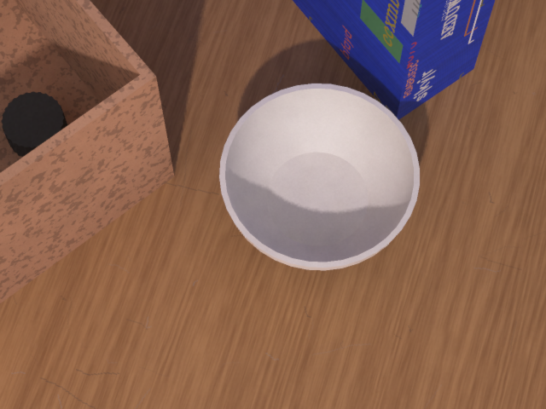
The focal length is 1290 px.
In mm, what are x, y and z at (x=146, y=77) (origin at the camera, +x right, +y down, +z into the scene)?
(-59, -60, 603)

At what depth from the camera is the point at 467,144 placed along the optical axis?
0.722 m

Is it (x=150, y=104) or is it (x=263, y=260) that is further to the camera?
(x=263, y=260)

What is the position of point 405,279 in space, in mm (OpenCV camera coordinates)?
(71, 40, 692)

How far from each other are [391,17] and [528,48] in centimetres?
13.3

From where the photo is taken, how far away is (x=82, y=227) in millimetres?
682

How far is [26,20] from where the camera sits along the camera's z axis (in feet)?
2.453

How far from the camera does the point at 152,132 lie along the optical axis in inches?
25.55

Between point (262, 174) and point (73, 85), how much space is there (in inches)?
4.78

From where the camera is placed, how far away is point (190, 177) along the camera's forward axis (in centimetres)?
71.4

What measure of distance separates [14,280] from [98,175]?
79 mm

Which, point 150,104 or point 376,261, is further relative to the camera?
point 376,261

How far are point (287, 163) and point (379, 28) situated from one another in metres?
0.095

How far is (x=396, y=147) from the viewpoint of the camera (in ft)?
2.266

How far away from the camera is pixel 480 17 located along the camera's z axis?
26.57 inches

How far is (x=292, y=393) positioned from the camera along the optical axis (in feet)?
2.194

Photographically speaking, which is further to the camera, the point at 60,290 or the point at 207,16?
the point at 207,16
